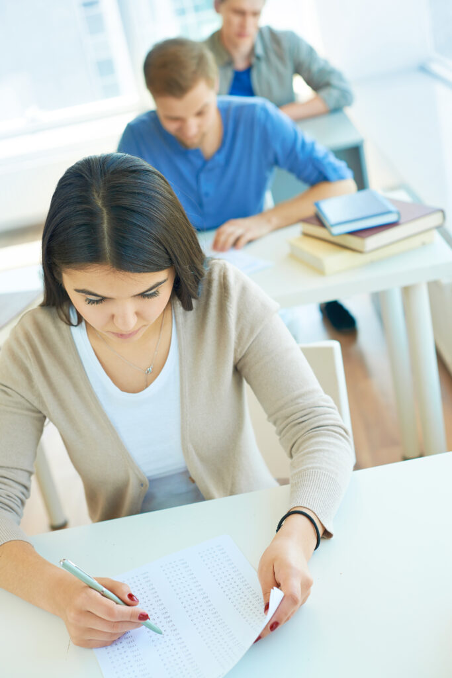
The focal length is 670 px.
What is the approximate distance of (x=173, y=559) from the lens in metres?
0.92

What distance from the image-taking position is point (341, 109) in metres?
3.39

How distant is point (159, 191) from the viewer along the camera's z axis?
0.97 m

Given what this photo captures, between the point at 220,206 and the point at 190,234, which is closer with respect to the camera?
the point at 190,234

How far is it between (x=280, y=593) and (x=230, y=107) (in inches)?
65.7

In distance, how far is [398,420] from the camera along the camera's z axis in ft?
7.28

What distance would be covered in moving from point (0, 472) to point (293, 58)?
282 centimetres

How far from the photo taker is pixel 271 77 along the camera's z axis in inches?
129

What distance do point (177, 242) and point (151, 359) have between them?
0.24m

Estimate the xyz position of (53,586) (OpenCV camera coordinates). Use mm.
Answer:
(-224, 321, 873)

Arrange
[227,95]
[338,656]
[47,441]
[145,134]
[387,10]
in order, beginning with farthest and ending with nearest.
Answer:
[387,10] → [227,95] → [47,441] → [145,134] → [338,656]

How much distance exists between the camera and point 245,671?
74 centimetres

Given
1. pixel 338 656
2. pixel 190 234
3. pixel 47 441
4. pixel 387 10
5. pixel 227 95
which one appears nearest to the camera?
pixel 338 656

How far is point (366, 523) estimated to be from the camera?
0.92 m

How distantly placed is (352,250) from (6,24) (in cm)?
326

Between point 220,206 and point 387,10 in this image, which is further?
point 387,10

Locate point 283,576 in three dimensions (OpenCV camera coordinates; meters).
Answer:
(0.07, 0.28, 0.80)

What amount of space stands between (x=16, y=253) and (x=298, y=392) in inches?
73.9

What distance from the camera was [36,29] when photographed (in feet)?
13.2

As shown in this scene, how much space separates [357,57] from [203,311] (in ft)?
12.1

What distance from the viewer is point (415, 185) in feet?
7.89

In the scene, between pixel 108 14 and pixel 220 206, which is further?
pixel 108 14

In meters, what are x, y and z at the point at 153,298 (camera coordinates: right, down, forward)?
(-0.11, -0.06, 1.02)
